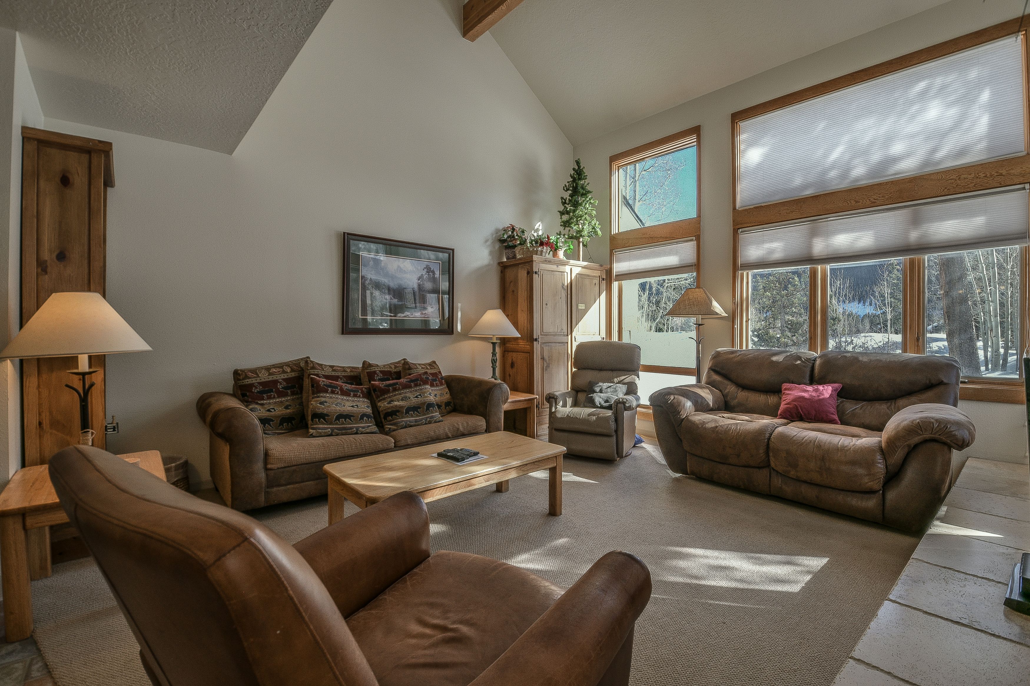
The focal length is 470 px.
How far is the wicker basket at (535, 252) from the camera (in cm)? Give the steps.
Opposite edges: (515, 252), (552, 250)
Real size parallel to the image plane ≈ 40.6 cm
Size in pixels = √((552 − 515)² + (252 − 250)²) = 37 px
Depth = focal length × real size / size in pixels = 470 × 40.6 / 37 = 515.7 cm
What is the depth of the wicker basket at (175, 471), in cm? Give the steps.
Opposite edges: (182, 455), (182, 490)
Real size parallel to the image plane ≈ 22.3 cm
Size in pixels = 490 − 455 = 35 px
Depth = focal length × real size / size in pixels = 470 × 22.3 / 35 = 299.5 cm
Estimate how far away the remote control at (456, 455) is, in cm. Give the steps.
Opposite edges: (435, 456), (483, 456)
Real size parallel to the image plane ≈ 27.6 cm
Size in pixels = 483 − 435 = 48 px
Depth = focal length × real size / size in pixels = 470 × 27.6 / 48 = 270.2 cm
